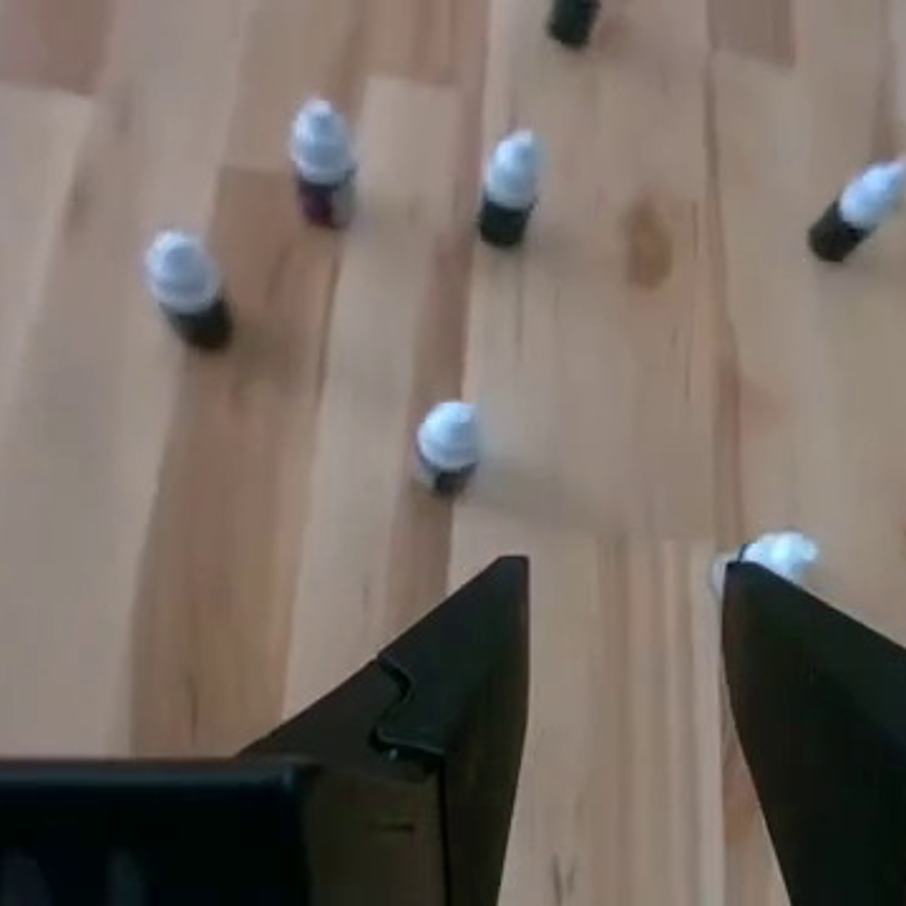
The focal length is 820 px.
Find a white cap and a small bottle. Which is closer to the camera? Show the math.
White cap: at (184, 273), depth ≈ 22.5 cm
Small bottle: at (872, 197), depth ≈ 29.1 cm
Comparison: 22.5 < 29.1
Closer: white cap
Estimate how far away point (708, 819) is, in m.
0.249
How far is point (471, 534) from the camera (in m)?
0.260
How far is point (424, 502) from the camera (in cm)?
25.9
